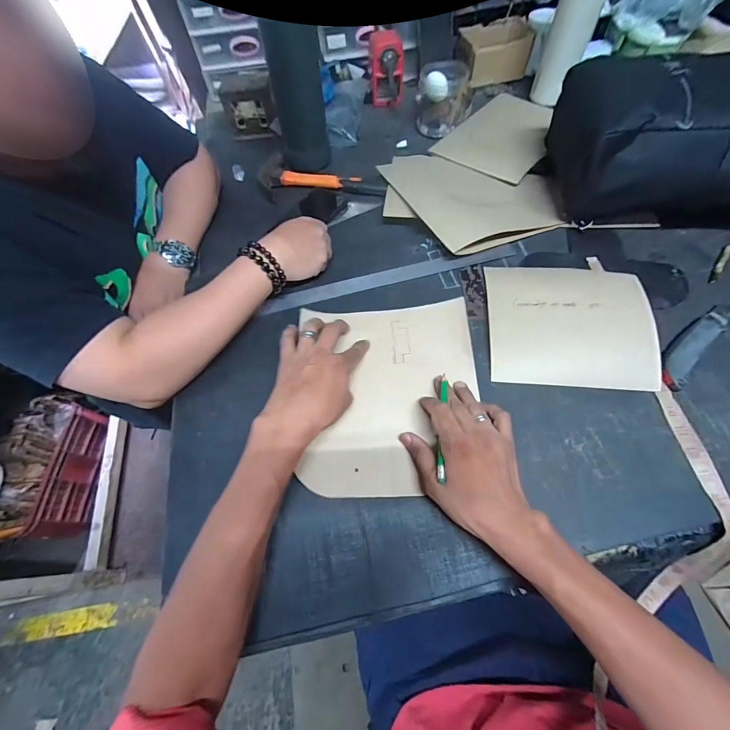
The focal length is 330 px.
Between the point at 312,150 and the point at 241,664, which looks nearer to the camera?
the point at 312,150

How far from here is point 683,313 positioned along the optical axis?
45.0 cm

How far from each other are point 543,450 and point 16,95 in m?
0.648

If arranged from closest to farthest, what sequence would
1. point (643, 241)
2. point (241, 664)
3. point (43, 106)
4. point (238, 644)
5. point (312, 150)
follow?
1. point (238, 644)
2. point (43, 106)
3. point (643, 241)
4. point (312, 150)
5. point (241, 664)

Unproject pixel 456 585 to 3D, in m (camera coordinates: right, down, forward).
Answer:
(0.093, 0.224, 0.334)

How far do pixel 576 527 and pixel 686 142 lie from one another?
51.5 centimetres

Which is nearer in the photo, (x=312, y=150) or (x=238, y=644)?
(x=238, y=644)

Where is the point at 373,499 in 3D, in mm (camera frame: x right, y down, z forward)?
(9, 151, 371)

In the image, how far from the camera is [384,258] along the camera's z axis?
544 millimetres

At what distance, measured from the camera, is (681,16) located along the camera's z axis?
2.290 ft

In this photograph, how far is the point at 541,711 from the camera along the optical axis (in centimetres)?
35.2

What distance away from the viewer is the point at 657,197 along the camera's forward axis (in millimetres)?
508

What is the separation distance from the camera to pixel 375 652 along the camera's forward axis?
0.481 metres

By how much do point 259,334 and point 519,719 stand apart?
0.542 m

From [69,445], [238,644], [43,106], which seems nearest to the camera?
[238,644]

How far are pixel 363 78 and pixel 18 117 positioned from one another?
2.514 feet

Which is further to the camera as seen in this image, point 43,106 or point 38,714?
point 38,714

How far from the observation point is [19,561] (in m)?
1.205

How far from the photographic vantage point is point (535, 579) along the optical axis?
0.281 m

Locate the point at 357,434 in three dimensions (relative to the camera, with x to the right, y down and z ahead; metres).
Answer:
(-0.009, 0.084, 0.398)

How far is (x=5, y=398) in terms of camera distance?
1.254 metres

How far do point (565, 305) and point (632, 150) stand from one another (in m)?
0.231

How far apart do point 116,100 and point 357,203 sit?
0.397 m
